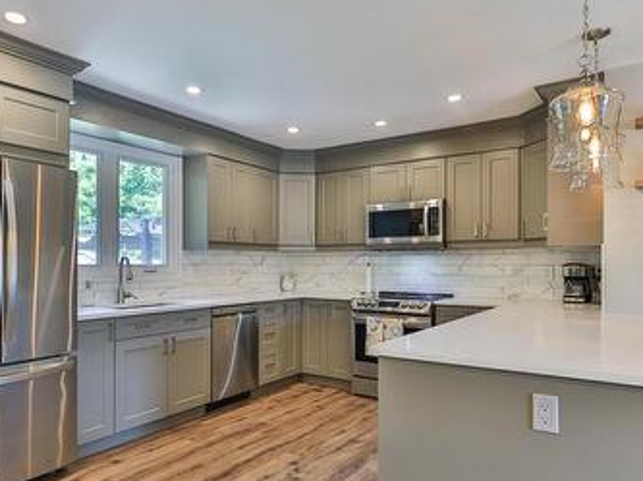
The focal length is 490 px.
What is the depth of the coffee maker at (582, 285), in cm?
365.8
